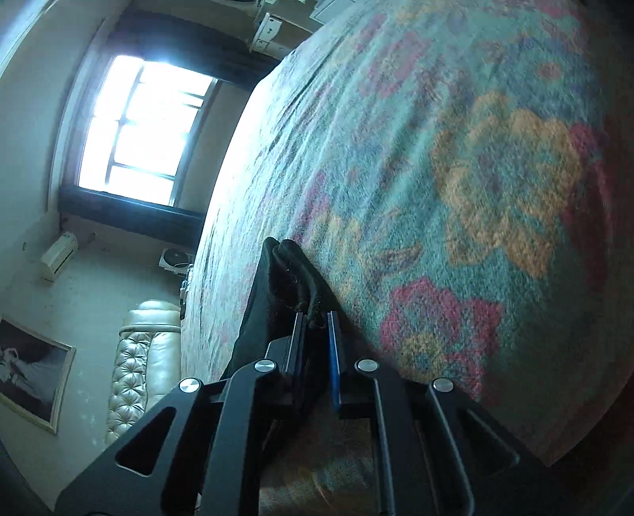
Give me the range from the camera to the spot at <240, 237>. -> 414 mm.
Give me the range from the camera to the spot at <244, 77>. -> 2198 mm.
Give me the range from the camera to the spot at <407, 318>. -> 100 mm.
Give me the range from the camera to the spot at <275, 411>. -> 66 mm.
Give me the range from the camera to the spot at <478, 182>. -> 81 mm.
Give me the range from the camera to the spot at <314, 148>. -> 229 mm.
